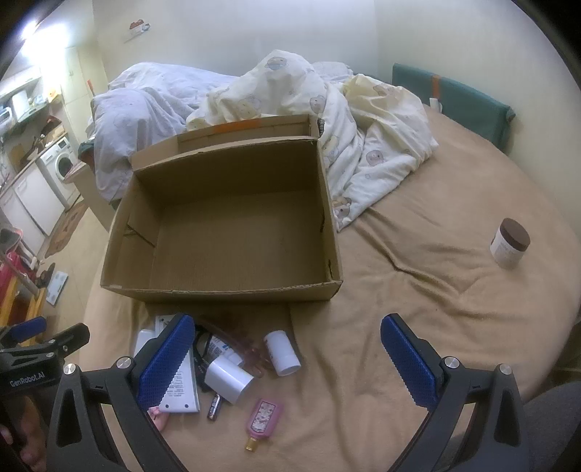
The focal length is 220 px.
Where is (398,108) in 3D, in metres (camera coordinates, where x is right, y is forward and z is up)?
(0.280, 0.433, 0.368)

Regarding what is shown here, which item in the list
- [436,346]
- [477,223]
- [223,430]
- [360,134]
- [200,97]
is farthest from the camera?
[200,97]

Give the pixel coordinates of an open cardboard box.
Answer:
(225, 286)

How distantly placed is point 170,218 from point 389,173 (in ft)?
1.346

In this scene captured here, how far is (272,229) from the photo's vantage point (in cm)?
32.5

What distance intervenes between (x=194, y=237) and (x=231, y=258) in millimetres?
77

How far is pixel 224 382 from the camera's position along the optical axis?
186 millimetres

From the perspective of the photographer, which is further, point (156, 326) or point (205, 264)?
point (205, 264)

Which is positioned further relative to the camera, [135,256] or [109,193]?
[109,193]

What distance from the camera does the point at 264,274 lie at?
29.7cm

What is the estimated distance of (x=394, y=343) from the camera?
8.9 cm

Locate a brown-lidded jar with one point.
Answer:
[508, 248]

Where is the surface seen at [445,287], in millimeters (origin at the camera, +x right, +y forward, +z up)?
(213, 249, -48)

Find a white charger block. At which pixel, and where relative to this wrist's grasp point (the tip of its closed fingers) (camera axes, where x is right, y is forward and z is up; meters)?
(228,378), offset (-0.060, 0.057, -0.085)

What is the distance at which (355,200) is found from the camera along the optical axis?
357mm

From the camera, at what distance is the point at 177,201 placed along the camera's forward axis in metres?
0.349

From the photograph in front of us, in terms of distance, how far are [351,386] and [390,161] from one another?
1.316ft

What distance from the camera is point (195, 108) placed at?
62.1 centimetres

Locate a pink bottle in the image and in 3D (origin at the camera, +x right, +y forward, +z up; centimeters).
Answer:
[263,417], at (-2.5, 17.8, -16.5)

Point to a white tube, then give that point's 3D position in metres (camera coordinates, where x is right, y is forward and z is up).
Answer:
(281, 352), at (-0.008, 0.217, -0.104)

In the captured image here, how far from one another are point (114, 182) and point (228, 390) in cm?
58.8

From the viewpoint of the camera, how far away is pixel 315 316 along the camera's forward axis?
10.17 inches

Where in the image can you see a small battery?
(213,402)
